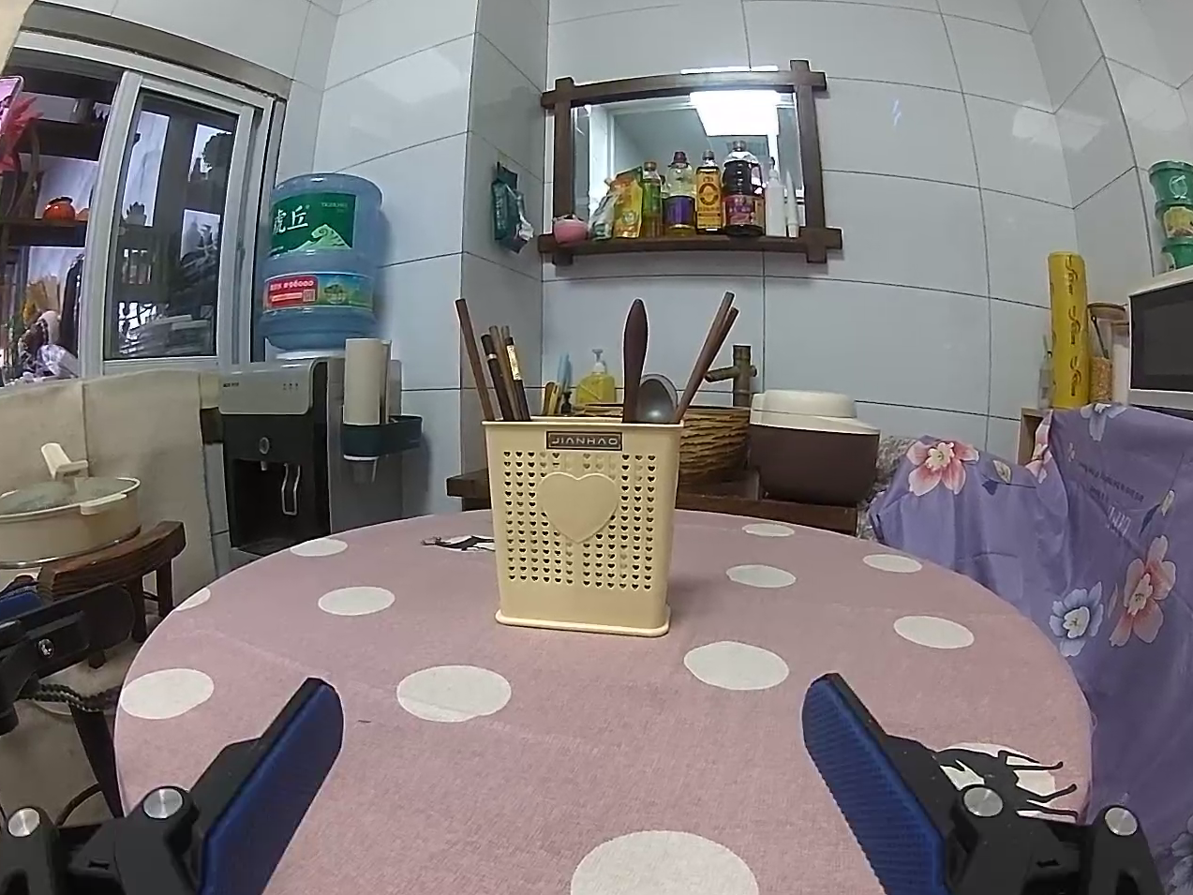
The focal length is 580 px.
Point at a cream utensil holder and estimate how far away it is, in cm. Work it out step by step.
Position in the image: (583, 489)
Endpoints: (493, 517), (672, 530)
Size in pixels = sqrt((672 - 493)^2 + (530 - 517)^2) = 179 px
Physical size: about 12.9 cm
Depth = focal length * physical size / size in pixels = 580 * 12.9 / 179 = 41.8 cm
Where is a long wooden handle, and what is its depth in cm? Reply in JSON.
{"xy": [723, 320], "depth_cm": 41.2}
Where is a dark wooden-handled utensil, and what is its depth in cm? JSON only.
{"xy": [635, 362], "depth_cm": 37.4}
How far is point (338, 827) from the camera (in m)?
0.209
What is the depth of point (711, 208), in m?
1.204
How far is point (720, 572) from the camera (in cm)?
56.0
